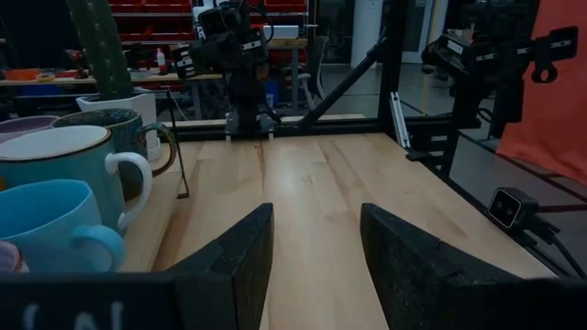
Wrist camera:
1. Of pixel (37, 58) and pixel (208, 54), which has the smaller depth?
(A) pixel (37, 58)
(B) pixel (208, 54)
(B)
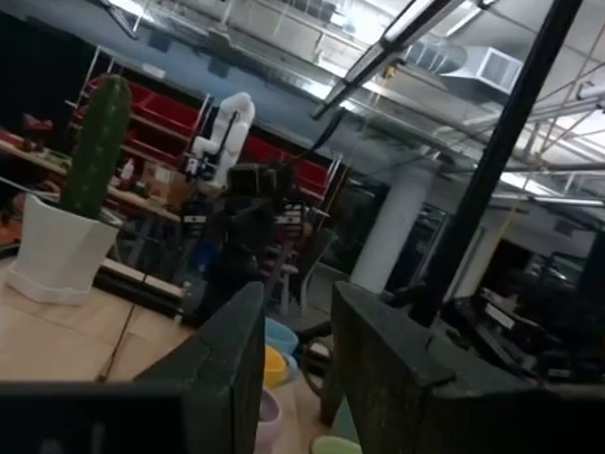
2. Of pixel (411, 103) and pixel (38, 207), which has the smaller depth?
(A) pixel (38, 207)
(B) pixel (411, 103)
(A)
